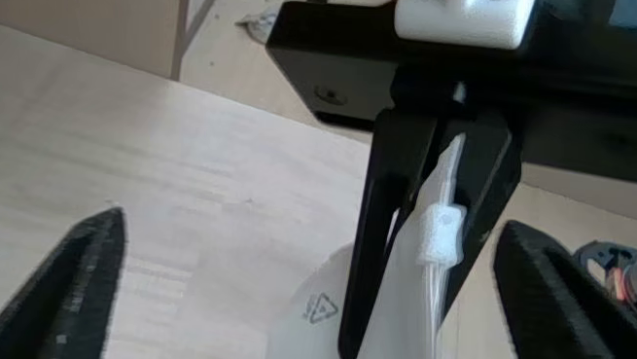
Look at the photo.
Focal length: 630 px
What's the spatial distance between point (x=267, y=98) and point (x=170, y=52)? Report lengths in inches.
46.5 inches or so.
Tell me the distance between point (x=429, y=17) and point (x=126, y=161). Report lengths in inches.
Somewhere around 9.0 inches.
Can you estimate how far point (x=315, y=234) is from point (x=591, y=10)? Report lengths in inches.
They're about 7.6 inches apart.
So how far away from us is point (x=126, y=161) in this picture? Report lengths in inches.
Roughly 13.6 inches from the viewpoint.
Give me the depth of point (x=229, y=242). Report lengths in inches.
Somewhere near 12.8 inches.
I'm trying to figure out how much farther back point (x=267, y=98) is than point (x=315, y=234). Any idea? Report lengths in inches.
Approximately 47.9 inches.
